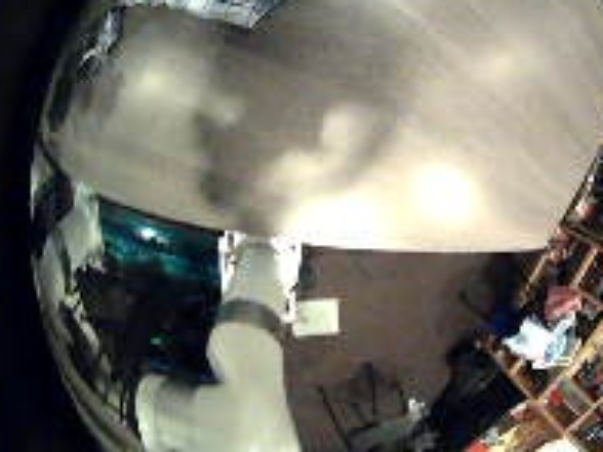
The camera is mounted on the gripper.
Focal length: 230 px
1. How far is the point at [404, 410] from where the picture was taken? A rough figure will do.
The point at [404, 410] sits about 203 cm away.
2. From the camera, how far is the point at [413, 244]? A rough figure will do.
32 cm or so.
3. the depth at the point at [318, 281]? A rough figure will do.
Its depth is about 131 cm.
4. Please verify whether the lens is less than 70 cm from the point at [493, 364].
no
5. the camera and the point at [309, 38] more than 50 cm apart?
no
